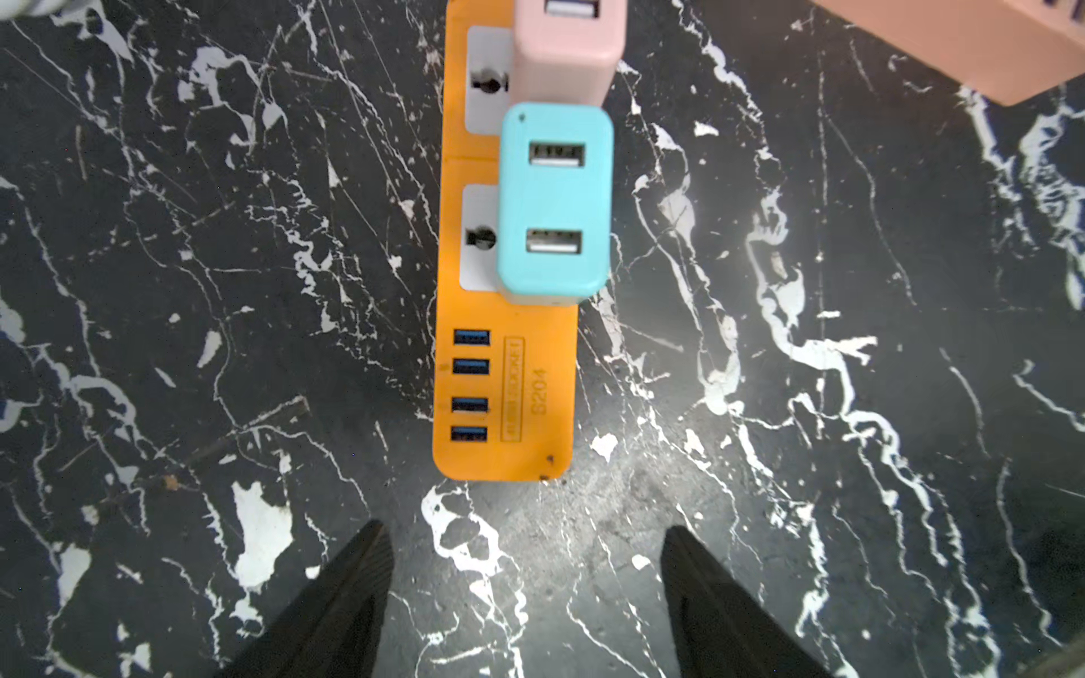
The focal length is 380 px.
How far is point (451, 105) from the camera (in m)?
0.12
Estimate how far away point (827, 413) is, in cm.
16.8
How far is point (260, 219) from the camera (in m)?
0.15
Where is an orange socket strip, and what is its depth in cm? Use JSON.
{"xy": [506, 349], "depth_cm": 12.6}
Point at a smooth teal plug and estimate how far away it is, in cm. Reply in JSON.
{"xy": [555, 185], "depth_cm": 8.1}
